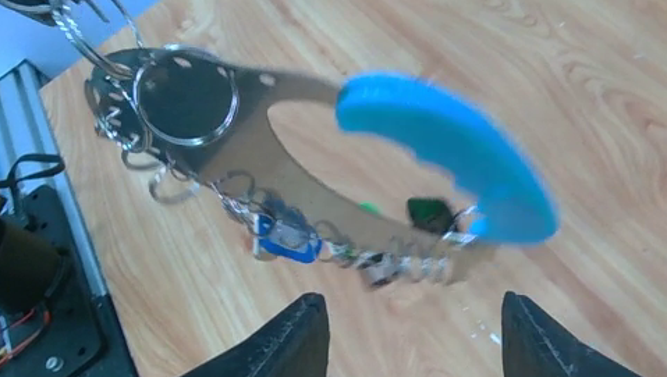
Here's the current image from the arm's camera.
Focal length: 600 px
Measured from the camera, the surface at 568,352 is 96 mm away.
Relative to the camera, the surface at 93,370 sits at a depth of 446 mm.
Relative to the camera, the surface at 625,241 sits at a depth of 330 mm.
